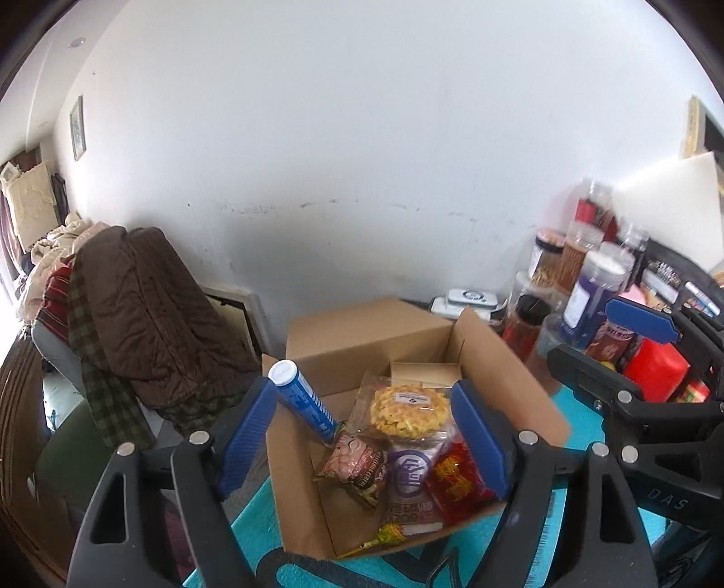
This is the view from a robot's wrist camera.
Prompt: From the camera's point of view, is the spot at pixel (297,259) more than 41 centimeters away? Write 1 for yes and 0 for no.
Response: 1

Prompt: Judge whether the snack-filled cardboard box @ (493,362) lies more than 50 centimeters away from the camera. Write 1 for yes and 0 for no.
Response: 0

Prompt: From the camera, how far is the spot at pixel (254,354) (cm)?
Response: The depth of the spot at pixel (254,354) is 91.2 centimeters.

